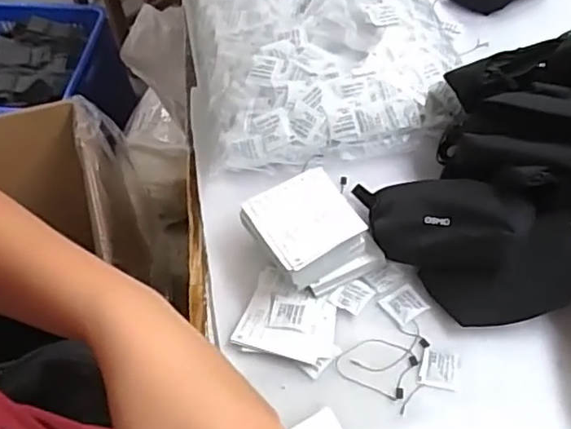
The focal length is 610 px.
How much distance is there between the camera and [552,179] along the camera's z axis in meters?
0.596

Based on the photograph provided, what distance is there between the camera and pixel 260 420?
0.275 m

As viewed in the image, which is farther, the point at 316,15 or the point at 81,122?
the point at 81,122

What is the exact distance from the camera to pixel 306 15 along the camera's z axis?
31.72 inches

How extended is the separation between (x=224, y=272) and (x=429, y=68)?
0.370 metres

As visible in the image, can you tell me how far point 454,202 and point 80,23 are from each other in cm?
146.4

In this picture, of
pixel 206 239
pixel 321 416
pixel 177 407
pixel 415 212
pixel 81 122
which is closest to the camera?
pixel 177 407

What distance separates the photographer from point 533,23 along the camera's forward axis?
0.986 metres

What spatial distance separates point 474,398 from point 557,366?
9.6 cm

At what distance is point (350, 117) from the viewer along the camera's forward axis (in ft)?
2.445

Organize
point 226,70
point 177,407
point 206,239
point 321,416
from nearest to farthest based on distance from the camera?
point 177,407 < point 321,416 < point 206,239 < point 226,70

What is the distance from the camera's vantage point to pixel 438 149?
0.750 meters

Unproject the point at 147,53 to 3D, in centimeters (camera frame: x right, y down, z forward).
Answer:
(-31.1, -36.7, 144.7)

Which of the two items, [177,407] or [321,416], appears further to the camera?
[321,416]

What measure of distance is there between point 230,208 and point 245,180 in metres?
0.039

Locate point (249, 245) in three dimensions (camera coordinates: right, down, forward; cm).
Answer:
(-3.9, 3.6, 70.1)

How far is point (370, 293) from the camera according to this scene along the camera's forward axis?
0.659 m

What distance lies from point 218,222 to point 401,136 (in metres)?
0.251

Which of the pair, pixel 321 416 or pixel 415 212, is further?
pixel 415 212

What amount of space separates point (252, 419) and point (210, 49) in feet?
2.097

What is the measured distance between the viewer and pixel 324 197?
656 millimetres

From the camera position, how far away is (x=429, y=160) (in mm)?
760

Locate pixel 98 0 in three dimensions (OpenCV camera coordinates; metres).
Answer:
(-0.587, -0.679, 2.038)
